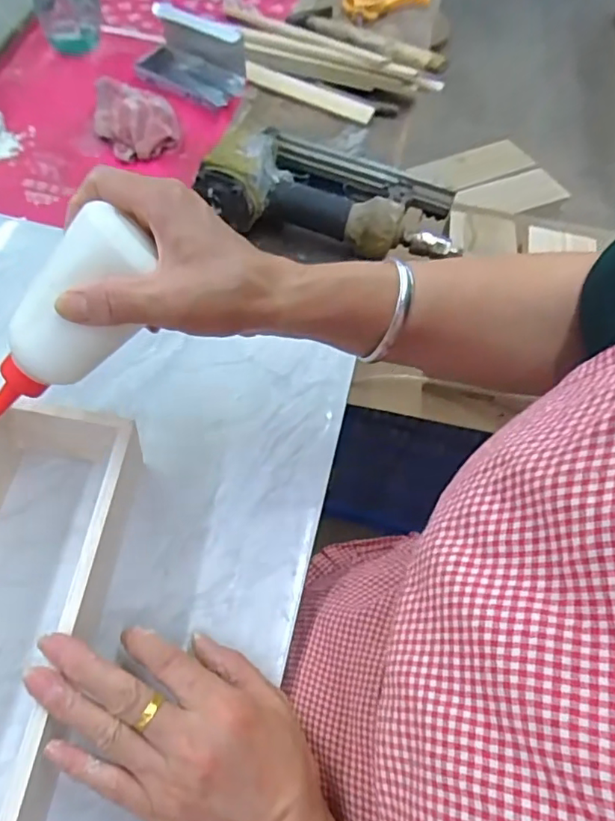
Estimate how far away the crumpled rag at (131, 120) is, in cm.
61.5
